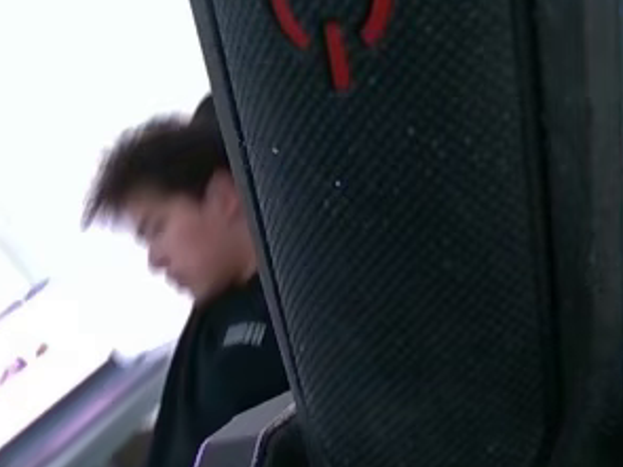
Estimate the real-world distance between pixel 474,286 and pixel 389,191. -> 0.009 m
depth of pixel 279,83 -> 0.061 m
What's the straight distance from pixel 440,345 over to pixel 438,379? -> 0.003 m
